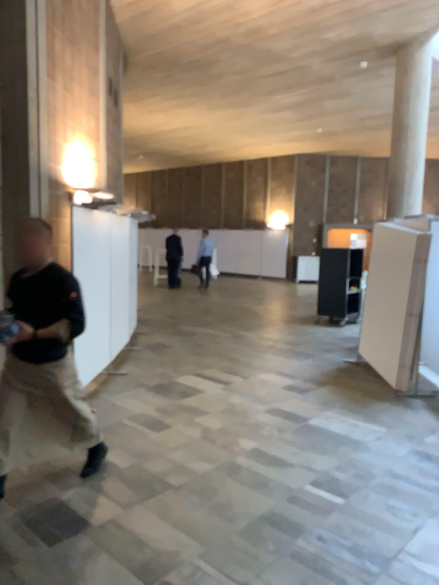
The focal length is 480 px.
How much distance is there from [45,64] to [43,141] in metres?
0.66

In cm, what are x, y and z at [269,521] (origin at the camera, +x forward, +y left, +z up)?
(290, -30, -138)

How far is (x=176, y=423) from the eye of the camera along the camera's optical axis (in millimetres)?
4320

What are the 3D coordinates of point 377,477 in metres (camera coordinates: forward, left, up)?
(3.44, -1.12, -1.33)

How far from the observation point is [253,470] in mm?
3500

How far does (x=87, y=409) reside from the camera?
11.0ft

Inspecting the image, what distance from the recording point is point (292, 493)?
3.21 m

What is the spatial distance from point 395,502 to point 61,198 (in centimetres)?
386

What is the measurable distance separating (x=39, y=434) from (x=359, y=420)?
2800mm

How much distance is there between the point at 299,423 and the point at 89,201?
2.94 metres

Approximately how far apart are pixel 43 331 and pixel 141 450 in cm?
143

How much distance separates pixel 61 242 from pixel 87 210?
44 centimetres

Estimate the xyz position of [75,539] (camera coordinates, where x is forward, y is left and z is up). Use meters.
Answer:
(2.68, 0.80, -1.38)

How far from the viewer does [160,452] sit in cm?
374

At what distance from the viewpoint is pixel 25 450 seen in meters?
3.01

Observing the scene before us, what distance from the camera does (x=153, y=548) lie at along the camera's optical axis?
2631 mm

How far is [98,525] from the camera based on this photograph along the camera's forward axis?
2809 millimetres

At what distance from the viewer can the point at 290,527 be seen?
2.84 m
